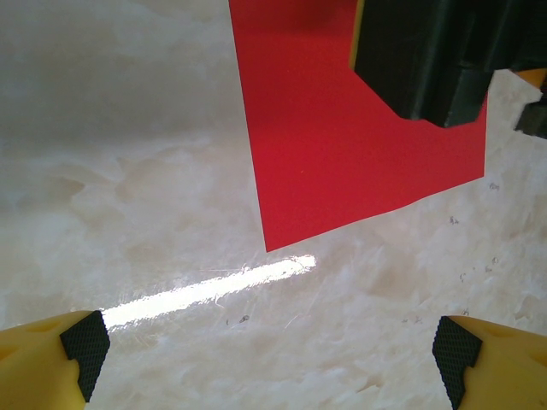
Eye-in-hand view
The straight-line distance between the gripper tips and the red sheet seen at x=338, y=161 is 13 cm.
